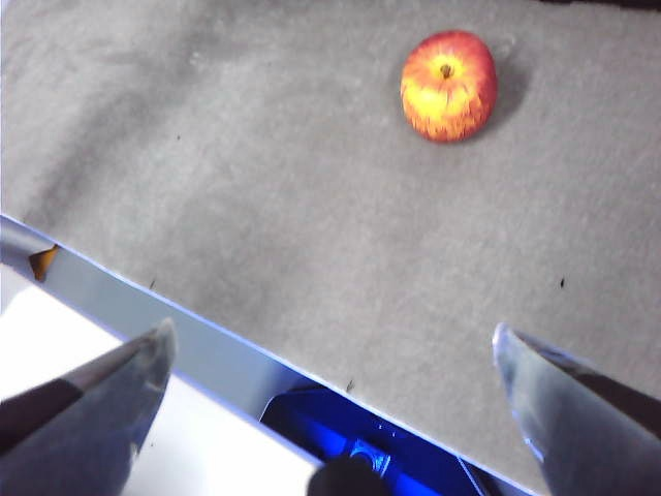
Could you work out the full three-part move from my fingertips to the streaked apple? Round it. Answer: 8 centimeters right, 6 centimeters up and 22 centimeters forward.
